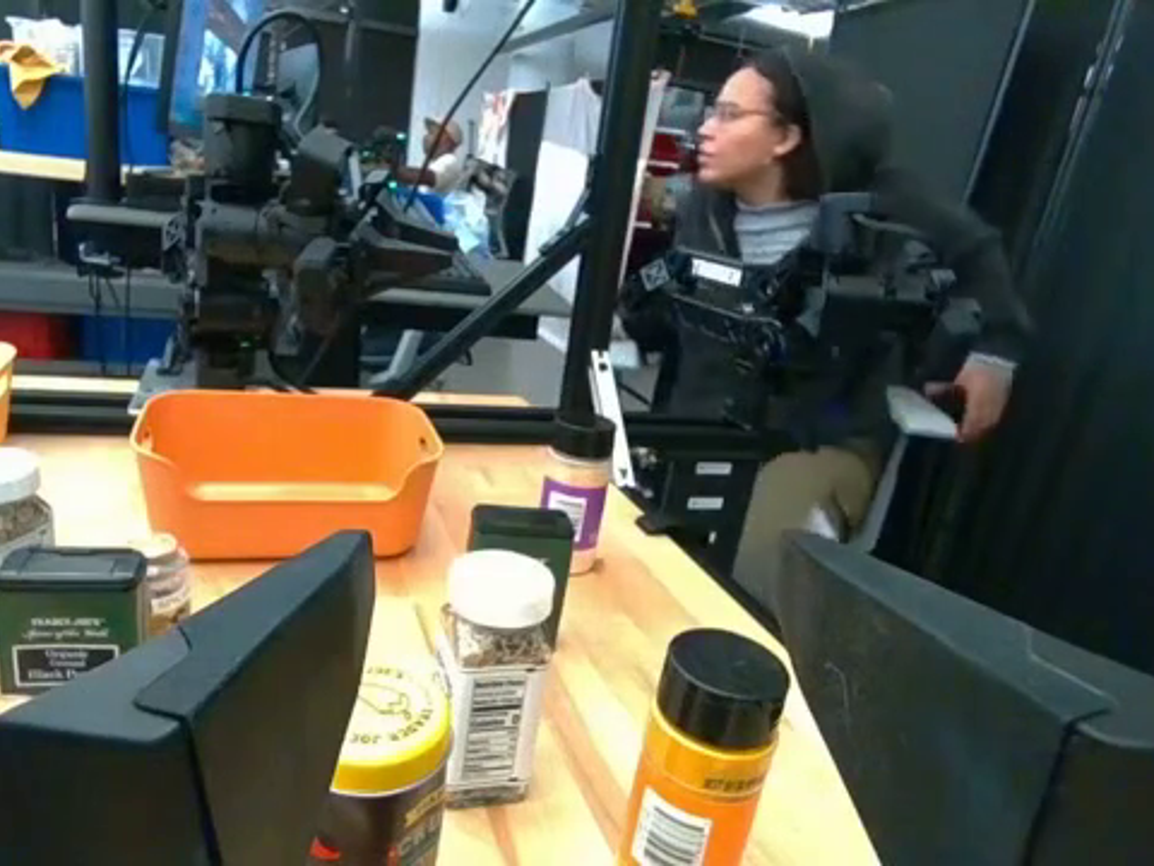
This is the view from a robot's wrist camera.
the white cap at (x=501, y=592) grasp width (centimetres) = 4
